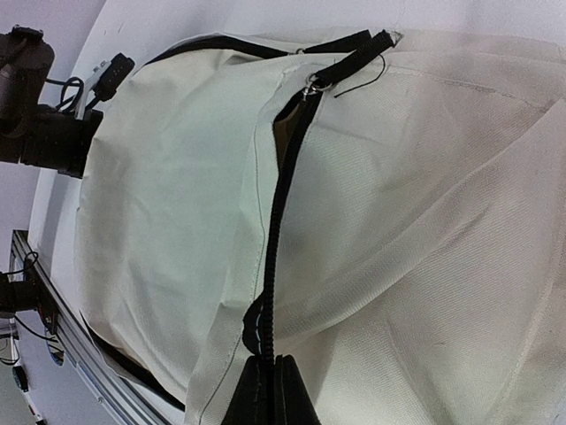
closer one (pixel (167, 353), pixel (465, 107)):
Pixel (465, 107)
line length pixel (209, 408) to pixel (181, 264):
10.8 centimetres
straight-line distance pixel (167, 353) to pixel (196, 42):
24.3 centimetres
